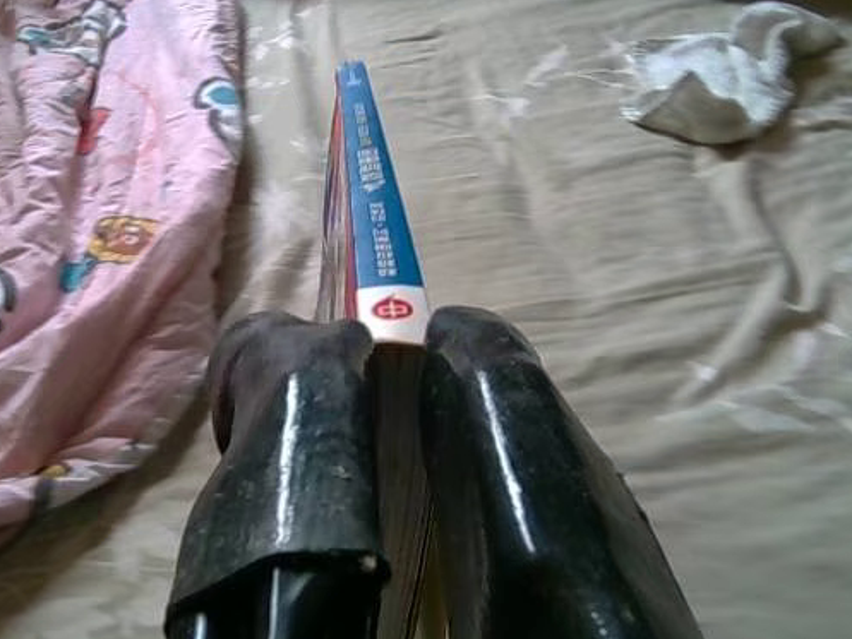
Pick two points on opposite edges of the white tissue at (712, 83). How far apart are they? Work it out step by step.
Real size ≈ 21.4 cm
Endpoints: (625, 113), (841, 40)
Apparent size = √((841 - 625)² + (113 - 40)²) = 228 px
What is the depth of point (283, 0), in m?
0.883
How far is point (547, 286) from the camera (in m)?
0.489
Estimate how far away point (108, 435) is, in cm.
42.6
